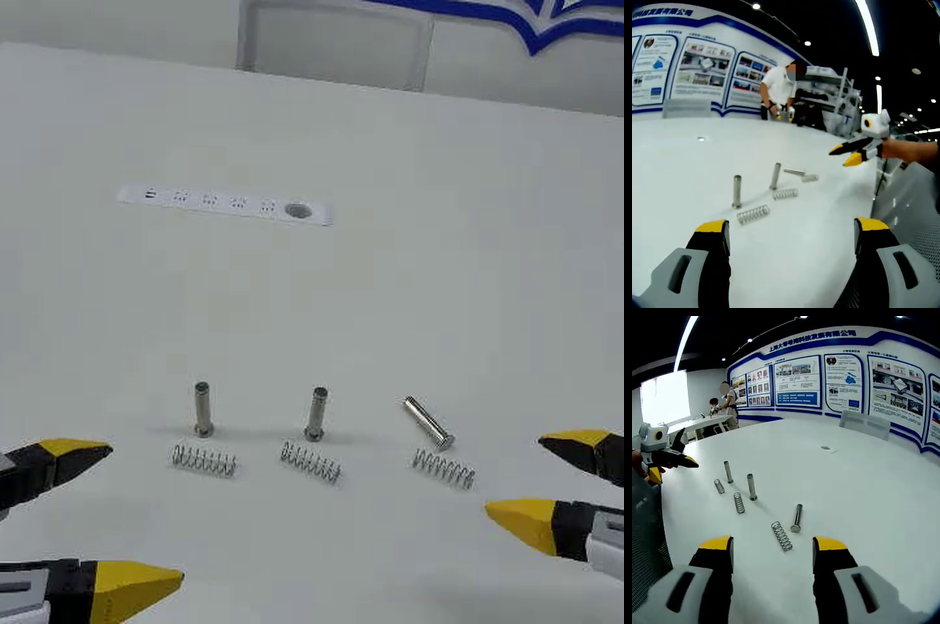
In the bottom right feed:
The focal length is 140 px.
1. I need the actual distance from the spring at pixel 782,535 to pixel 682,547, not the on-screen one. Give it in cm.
17.8 centimeters or so.
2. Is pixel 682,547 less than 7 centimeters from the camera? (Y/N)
N
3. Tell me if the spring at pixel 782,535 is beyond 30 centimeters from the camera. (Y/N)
N
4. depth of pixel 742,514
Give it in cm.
About 23.8 centimeters from the camera.
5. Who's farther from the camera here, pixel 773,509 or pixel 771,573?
My answer is pixel 773,509.
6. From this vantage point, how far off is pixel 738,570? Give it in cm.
14.2 centimeters from the camera.
